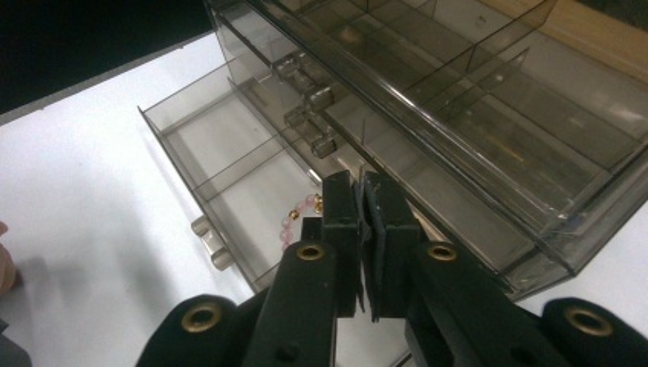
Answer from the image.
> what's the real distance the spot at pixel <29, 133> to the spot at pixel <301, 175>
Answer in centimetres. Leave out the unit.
22.5
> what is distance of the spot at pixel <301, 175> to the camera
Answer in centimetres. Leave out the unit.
22.3
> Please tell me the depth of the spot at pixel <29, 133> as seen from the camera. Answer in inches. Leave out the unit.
10.3
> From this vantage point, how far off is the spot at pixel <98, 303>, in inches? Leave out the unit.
7.5
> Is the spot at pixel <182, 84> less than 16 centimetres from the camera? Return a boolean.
False
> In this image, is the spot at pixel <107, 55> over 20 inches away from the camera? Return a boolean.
False
